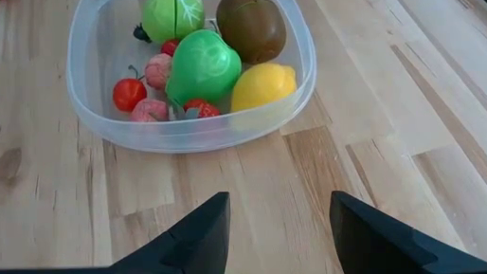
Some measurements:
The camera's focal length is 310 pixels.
Q: What is the yellow lemon seen at (264, 84)'s position relative to the fingertips, in the tool frame in mm? Number only. Use signs: + is right and down and forward.
A: (-4, -26, 114)
Q: Which direction along each gripper axis, and how far, to get the fingertips on the tupperware seen at (104, 49) in mm? Number only. Positive means right and down and forward.
A: (-145, -46, 191)
